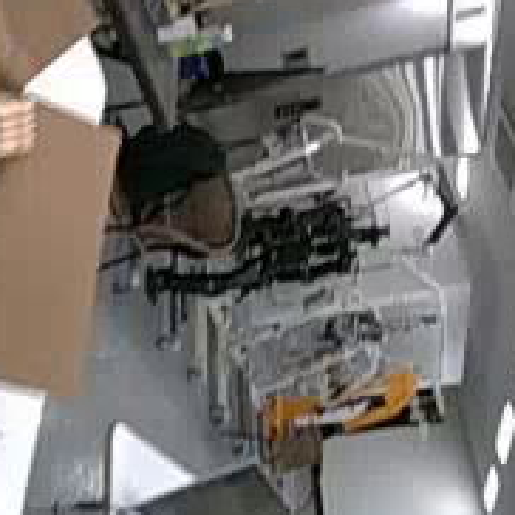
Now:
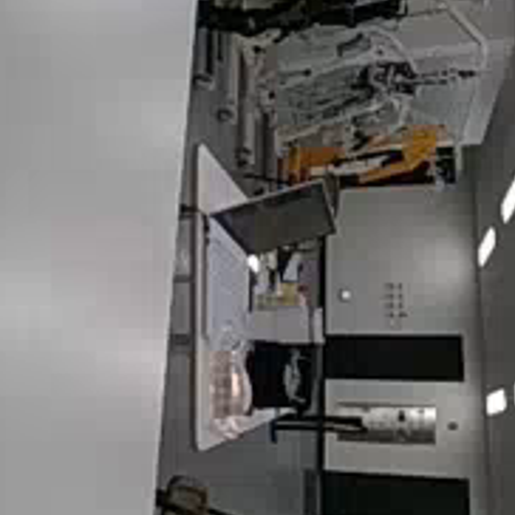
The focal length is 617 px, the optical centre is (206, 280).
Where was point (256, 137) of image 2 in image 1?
[230, 392]
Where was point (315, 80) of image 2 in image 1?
[284, 333]
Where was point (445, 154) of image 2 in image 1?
[426, 396]
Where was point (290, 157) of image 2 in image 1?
[270, 408]
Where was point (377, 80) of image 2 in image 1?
[343, 331]
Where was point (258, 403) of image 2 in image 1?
out of view
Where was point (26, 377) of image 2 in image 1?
out of view
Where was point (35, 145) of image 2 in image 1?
out of view
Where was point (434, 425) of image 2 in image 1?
out of view
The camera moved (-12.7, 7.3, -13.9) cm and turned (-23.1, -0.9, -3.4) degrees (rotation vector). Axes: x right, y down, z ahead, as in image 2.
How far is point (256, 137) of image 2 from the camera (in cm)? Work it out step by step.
Same point in image 1: (230, 392)
Lens distortion: small
Corrected for the turn = (230, 392) rotated by (23.1, 0.9, 3.4) degrees = (241, 141)
Disparity in x = 241 − 256 = -15 px
Pixels from centre = 241 − 206 = 35 px
Depth = (focal length × move right − pixels from centre × move ahead) / disparity = (617 × (-12.7) − 35 × (-13.9)) / (-15) = (-7835.9 − (-486.5)) / (-15) = -7349.4 / (-15) = 490.0 cm
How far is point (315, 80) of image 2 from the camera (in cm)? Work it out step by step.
Same point in image 1: (284, 333)
Lens distortion: small
Corrected for the turn = (284, 333) rotated by (23.1, 0.9, 3.4) degrees = (302, 82)
Disparity in x = 302 − 315 = -13 px
Pixels from centre = 302 − 206 = 96 px
Depth = (focal length × move right − pixels from centre × move ahead) / disparity = (617 × (-12.7) − 96 × (-13.9)) / (-13) = (-7835.9 − (-1334.4)) / (-13) = -6501.5 / (-13) = 500.1 cm
